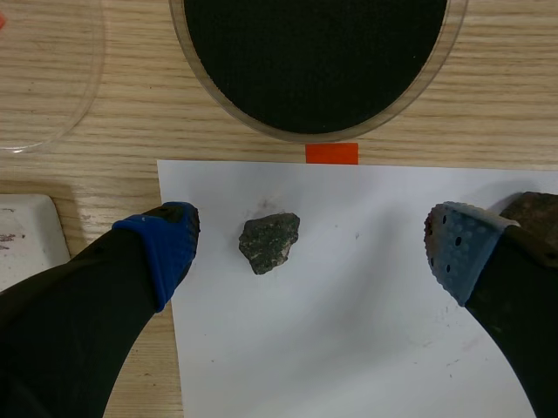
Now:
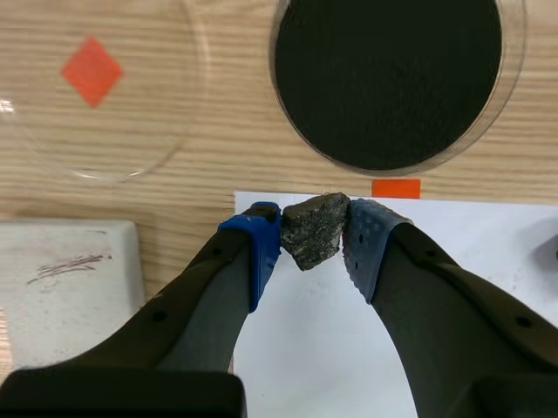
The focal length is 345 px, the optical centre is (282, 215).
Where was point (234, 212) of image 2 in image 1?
[159, 182]
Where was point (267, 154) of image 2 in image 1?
[187, 118]
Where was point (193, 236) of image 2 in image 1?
[119, 209]
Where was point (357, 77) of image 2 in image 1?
[281, 26]
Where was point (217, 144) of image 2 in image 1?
[130, 108]
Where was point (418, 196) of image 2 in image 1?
[356, 161]
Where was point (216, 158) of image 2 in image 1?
[131, 123]
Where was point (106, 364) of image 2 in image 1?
on the gripper
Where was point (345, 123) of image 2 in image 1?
[271, 80]
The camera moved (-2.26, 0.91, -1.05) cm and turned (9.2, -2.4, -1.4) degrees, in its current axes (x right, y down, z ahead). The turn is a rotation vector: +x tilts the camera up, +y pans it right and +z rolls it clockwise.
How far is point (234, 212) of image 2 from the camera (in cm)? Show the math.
In image 1: (159, 182)
Lens distortion: small
Without the rotation = (159, 182) rotated by (-9.2, 2.4, 1.4) degrees = (176, 235)
Shift in x = 176 - 234 = -58 px
Pixels from centre = 176 - 282 = -106 px
Depth = (focal length * move right - pixels from centre * move ahead) / shift = (345 * (-2.26) - (-106) * (-1.05)) / (-58) = (-779.7 - 111.3) / (-58) = -891 / (-58) = 15.4 cm
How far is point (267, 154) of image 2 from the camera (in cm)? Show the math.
In image 1: (187, 118)
Lens distortion: small
Without the rotation = (187, 118) rotated by (-9.2, 2.4, 1.4) degrees = (207, 174)
Shift in x = 207 - 267 = -60 px
Pixels from centre = 207 - 282 = -75 px
Depth = (focal length * move right - pixels from centre * move ahead) / shift = (345 * (-2.26) - (-75) * (-1.05)) / (-60) = (-779.7 - 78.75) / (-60) = -858.45 / (-60) = 14.3 cm
